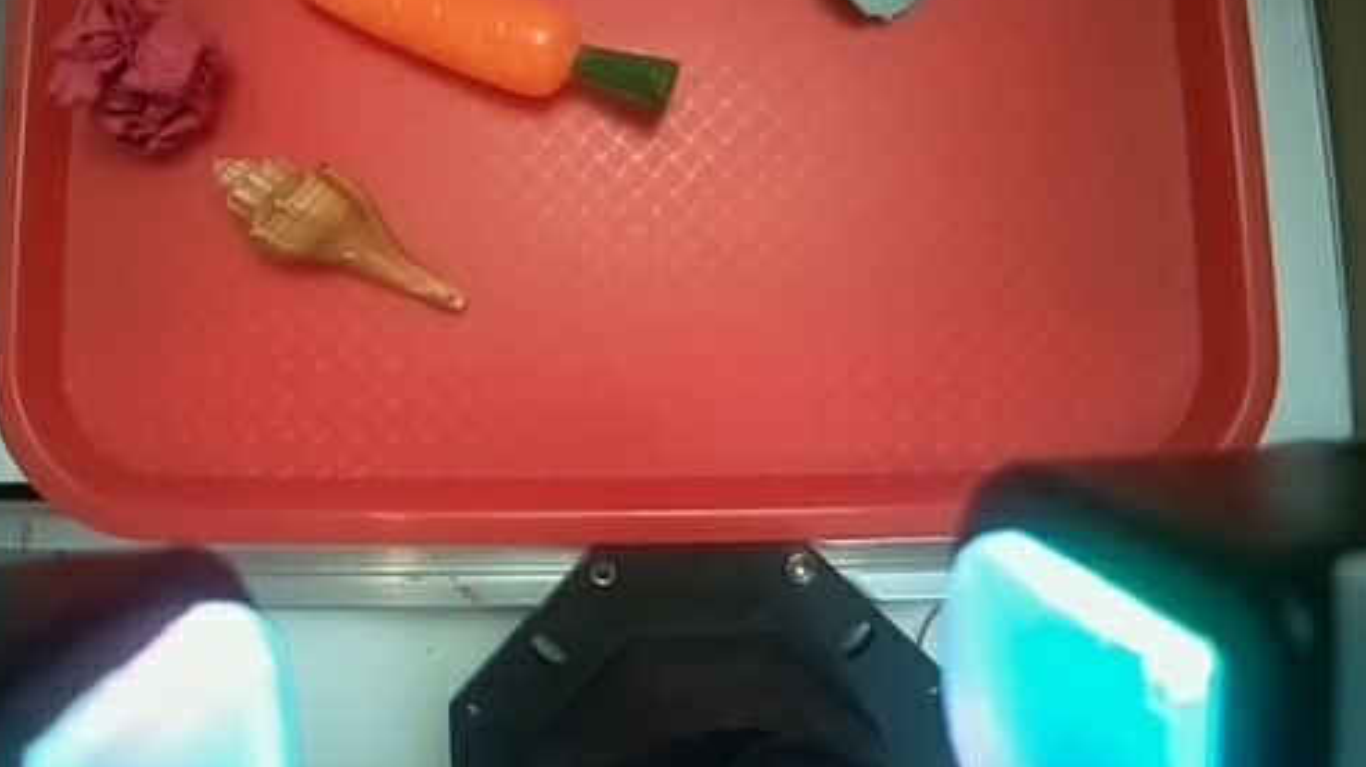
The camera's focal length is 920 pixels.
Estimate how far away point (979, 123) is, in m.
0.296
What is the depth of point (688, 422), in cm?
28.7
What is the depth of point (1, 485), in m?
0.290
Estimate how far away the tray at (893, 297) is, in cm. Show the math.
Real size: about 40.3 cm
Edges: (4, 91), (1253, 91)
Size in pixels = 1253 - 4 = 1249 px
Distance = focal length * real size / size in pixels = 920 * 40.3 / 1249 = 29.7 cm
